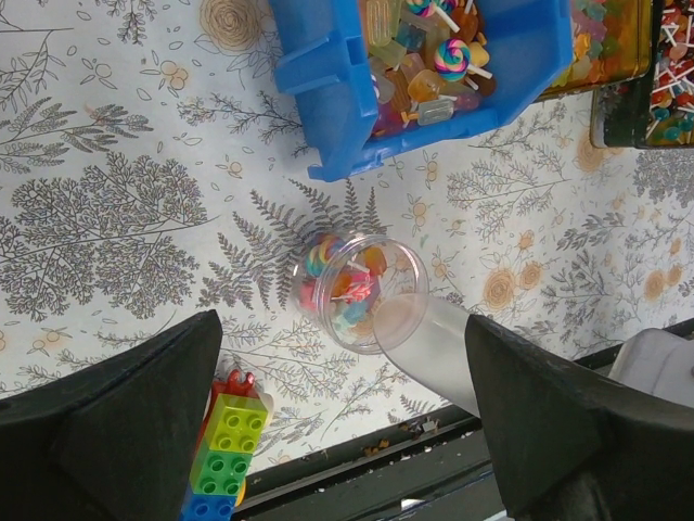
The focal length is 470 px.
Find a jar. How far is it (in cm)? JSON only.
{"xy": [358, 268], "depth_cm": 34.6}
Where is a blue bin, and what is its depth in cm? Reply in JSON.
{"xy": [322, 67], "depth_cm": 24.3}
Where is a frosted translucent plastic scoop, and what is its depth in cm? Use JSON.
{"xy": [419, 322], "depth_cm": 31.5}
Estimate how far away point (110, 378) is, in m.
0.09
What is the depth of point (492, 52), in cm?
32.0
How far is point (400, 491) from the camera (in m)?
0.45
